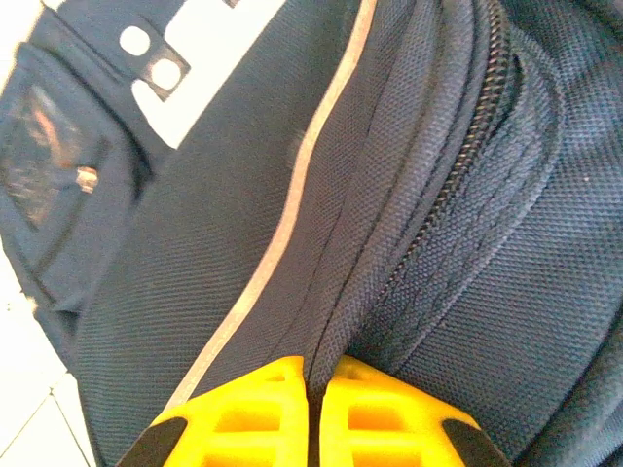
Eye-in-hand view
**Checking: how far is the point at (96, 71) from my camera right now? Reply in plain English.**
The point at (96, 71) has a depth from the camera of 22.8 cm.

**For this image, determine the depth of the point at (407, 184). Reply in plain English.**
The camera is separated from the point at (407, 184) by 7.3 cm.

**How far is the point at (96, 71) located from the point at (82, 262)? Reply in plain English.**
The straight-line distance between the point at (96, 71) and the point at (82, 262) is 11.4 cm.

